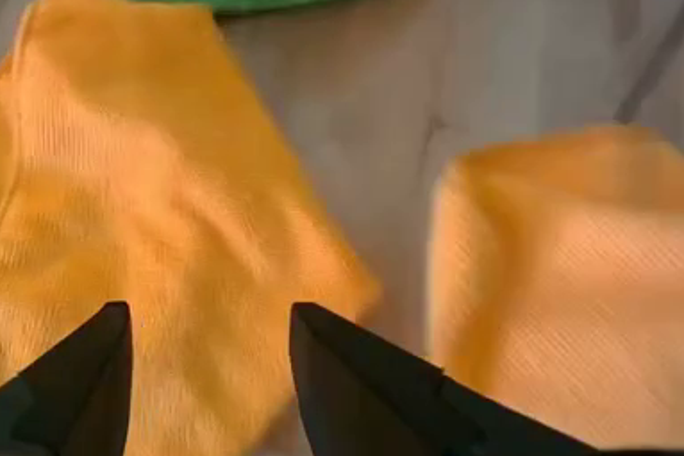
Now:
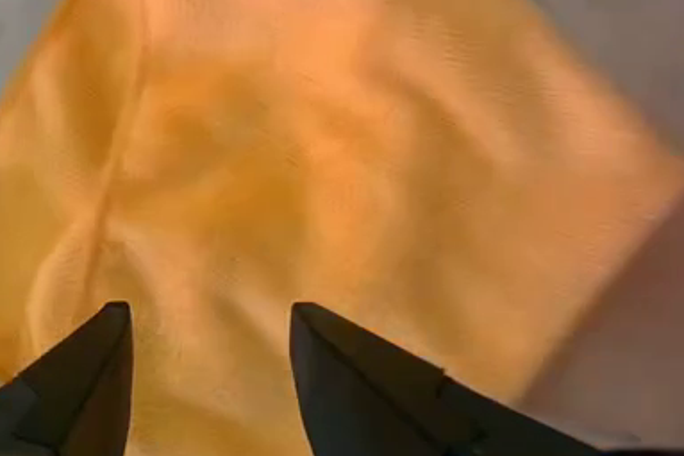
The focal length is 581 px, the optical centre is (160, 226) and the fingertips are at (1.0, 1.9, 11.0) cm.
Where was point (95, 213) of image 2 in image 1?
out of view
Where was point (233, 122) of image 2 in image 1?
[75, 227]
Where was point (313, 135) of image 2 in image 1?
[130, 242]
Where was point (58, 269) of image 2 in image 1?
out of view
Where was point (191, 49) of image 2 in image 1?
[51, 168]
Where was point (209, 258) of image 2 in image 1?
[49, 327]
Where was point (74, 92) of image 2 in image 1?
out of view
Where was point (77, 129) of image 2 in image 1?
out of view
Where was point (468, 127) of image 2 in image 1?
[236, 246]
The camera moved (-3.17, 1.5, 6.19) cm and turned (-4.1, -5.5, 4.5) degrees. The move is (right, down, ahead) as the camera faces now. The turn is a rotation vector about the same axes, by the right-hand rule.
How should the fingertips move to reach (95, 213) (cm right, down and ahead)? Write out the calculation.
Match in image 1: out of view, so can't triangulate
Depth: about 16.4 cm
Right of the camera = (x - centre x) * depth / focal length = (95 - 160) * 16.4 / 581 = -1.8 cm
Down from the camera = (y - centre y) * depth / focal length = (213 - 226) * 16.4 / 581 = -0.4 cm
From the fingertips = (right, down, depth) - fingertips = (-1.8, -0.4, 16.4) - (1.0, 1.9, 11.0) = (-2.8, -2.3, 5.4) cm
Between the fingers? no
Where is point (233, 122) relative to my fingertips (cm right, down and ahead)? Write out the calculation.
Match in image 1: (75, 227)
Lens distortion: small
Without the rotation = (75, 227) rotated by (4.1, 5.5, -4.5) degrees = (130, 190)
Parallax in x = 130 - 233 = -103 px
Pixels from centre = 130 - 160 = -30 px
Depth = (focal length * move right - pixels from centre * move ahead) / parallax = (581 * (-3.17) - (-30) * 6.19) / (-103) = (-1841.77 - (-185.7)) / (-103) = -1656.07 / (-103) = 16.1 cm
Right of the camera = (x - centre x) * depth / focal length = (233 - 160) * 16.1 / 581 = 2.0 cm
Down from the camera = (y - centre y) * depth / focal length = (122 - 226) * 16.1 / 581 = -2.9 cm
From the fingertips = (right, down, depth) - fingertips = (2.0, -2.9, 16.1) - (1.0, 1.9, 11.0) = (1.0, -4.8, 5.1) cm
Between the fingers? no
